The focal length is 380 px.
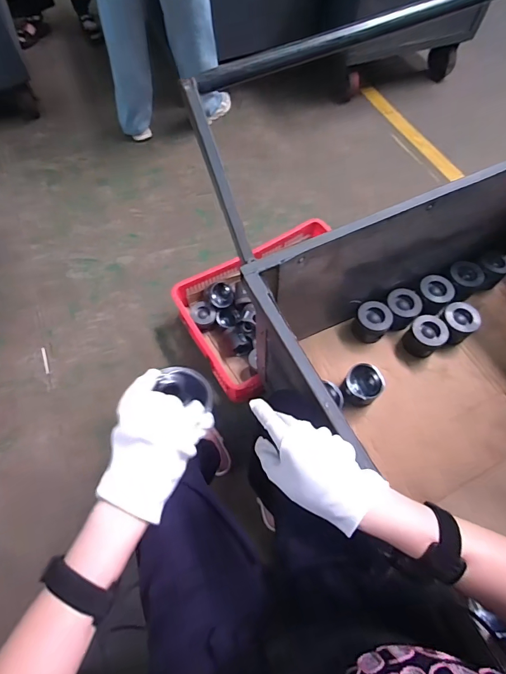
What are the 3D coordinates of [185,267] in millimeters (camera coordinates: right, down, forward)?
(-286, -292, 1576)

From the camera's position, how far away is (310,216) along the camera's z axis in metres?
1.602

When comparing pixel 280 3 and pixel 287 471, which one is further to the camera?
pixel 280 3

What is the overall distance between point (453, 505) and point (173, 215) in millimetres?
1360

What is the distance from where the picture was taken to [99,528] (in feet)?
1.199

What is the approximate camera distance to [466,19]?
62.04 inches

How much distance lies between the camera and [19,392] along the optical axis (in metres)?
1.225

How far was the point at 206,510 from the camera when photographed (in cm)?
62.6

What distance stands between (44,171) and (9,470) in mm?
1286

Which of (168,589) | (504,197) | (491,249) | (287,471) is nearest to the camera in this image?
(287,471)

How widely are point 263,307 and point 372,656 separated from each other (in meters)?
0.437

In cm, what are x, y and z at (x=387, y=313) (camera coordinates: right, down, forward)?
(33.8, -6.1, 96.2)

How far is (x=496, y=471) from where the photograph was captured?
0.850 meters

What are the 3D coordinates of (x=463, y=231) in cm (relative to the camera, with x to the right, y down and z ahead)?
(48.7, -24.6, 88.4)

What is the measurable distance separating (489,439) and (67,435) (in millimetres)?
1153

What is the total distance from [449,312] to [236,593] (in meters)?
0.789

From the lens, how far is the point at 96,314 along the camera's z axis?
1.363m

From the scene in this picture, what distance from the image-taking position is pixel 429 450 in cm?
89.3

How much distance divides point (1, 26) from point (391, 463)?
223.2cm

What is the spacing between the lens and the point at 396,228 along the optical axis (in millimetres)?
710

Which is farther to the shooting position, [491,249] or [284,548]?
[491,249]

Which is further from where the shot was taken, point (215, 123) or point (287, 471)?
point (215, 123)

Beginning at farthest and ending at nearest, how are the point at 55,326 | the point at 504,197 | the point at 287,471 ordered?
the point at 55,326, the point at 504,197, the point at 287,471
